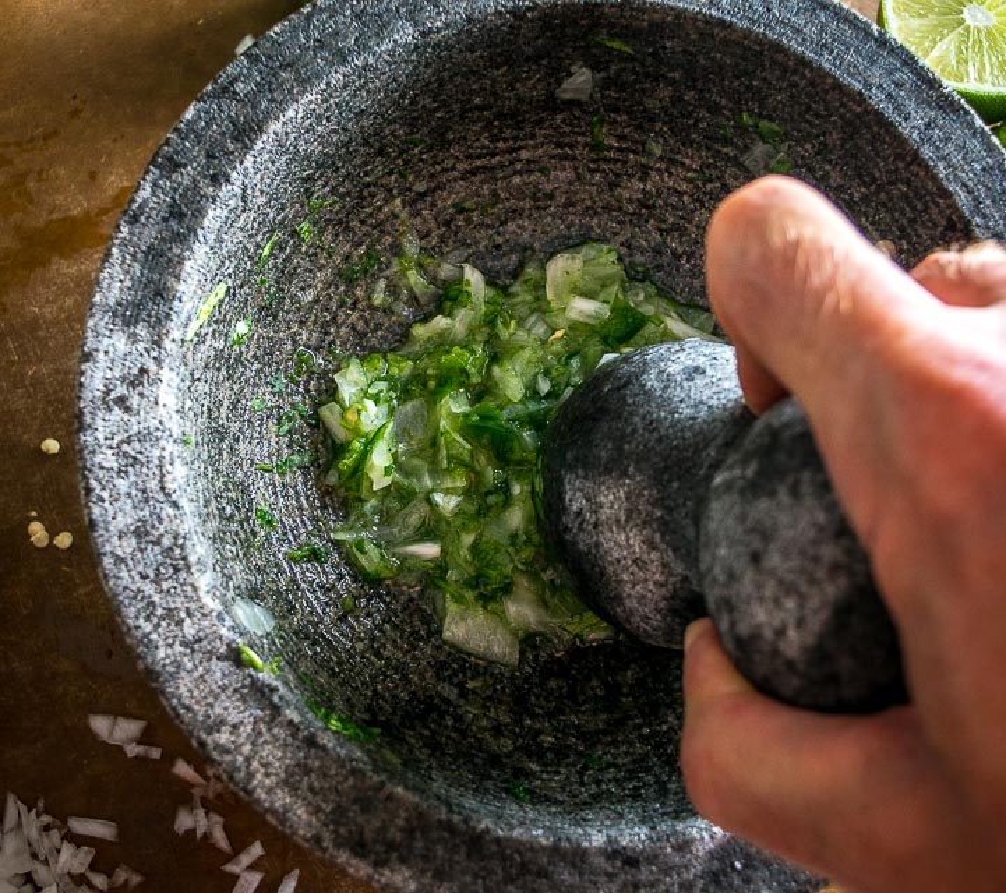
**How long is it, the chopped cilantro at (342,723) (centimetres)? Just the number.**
1.6

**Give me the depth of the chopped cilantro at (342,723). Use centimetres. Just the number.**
32.9

